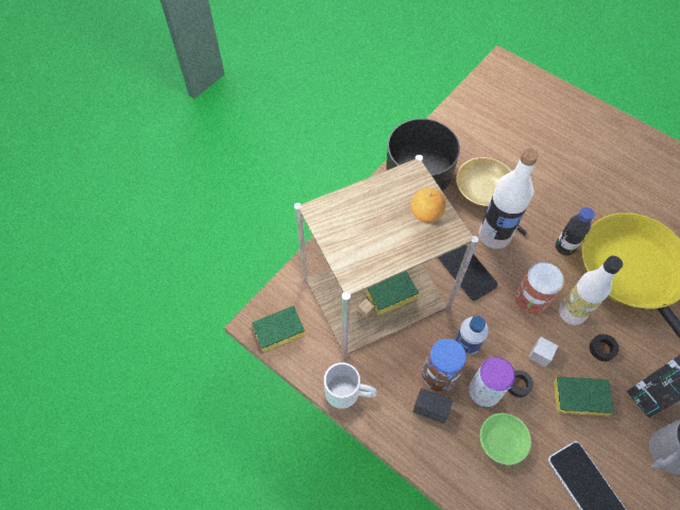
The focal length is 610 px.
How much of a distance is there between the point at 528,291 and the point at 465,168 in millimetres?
375

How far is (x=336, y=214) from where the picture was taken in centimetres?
109.8

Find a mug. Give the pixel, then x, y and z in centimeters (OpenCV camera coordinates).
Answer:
[666, 448], at (60.6, 36.0, 113.1)

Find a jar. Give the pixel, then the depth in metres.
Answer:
[443, 364], 1.146 metres

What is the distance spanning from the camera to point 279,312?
1299mm

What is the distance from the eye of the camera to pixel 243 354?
197.1 cm

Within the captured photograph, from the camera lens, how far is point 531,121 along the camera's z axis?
1.591 meters

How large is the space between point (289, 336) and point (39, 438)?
3.464ft

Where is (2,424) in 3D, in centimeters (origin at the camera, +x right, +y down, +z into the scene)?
(-103.1, 51.8, 186.2)

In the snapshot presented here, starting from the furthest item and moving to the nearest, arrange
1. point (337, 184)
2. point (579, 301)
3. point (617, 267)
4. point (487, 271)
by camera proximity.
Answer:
point (337, 184), point (487, 271), point (579, 301), point (617, 267)

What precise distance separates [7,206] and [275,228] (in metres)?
0.994

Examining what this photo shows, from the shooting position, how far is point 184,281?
2097 millimetres

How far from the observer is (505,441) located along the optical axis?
119.6 cm

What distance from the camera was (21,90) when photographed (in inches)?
99.03

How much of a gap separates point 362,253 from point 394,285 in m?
0.278

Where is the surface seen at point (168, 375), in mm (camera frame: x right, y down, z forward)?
(-545, 383, 1937)

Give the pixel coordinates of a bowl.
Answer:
(505, 439)

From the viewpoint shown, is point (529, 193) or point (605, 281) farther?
point (529, 193)

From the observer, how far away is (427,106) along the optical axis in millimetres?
2477

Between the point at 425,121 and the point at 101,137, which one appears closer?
the point at 425,121
